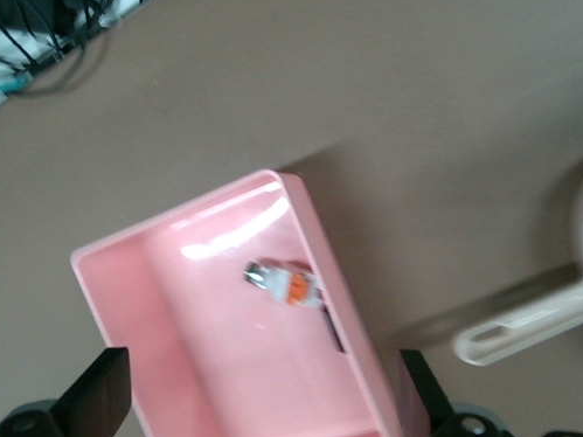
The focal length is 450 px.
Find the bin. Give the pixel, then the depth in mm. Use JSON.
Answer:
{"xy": [195, 328], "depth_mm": 550}

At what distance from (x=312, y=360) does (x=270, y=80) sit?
0.316 meters

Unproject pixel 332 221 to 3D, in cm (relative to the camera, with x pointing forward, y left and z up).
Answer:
(49.0, -4.4, -0.3)

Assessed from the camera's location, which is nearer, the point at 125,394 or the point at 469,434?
the point at 469,434

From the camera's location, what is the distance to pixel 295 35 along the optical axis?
1.536 feet

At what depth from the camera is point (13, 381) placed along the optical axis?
2.076 feet

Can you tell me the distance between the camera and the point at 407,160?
461mm

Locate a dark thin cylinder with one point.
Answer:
[332, 331]

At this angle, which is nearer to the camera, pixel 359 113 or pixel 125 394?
pixel 125 394

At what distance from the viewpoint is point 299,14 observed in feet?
1.522

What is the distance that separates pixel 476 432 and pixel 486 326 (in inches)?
15.70

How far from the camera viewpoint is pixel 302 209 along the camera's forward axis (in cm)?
42.8

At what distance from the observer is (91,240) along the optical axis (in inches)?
22.34

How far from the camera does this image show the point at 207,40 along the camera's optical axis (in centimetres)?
49.2

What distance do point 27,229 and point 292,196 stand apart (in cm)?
39.1

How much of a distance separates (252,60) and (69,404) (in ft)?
1.399

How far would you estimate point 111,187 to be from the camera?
54.9 centimetres

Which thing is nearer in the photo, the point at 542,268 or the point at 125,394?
the point at 125,394

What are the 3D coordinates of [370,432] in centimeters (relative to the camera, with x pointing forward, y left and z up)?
(50.6, -8.8, -23.7)
